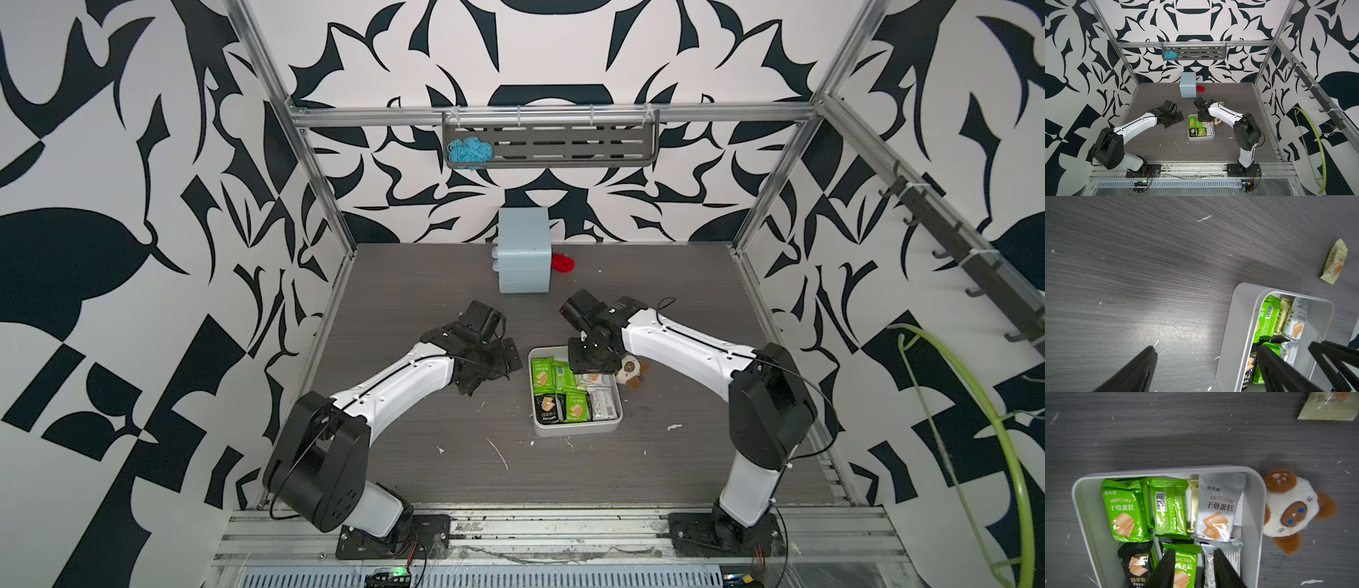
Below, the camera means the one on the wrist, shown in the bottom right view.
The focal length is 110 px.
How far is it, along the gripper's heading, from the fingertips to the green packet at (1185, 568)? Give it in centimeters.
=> 2.5 cm
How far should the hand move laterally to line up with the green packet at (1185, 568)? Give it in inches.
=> Left 0.6 in
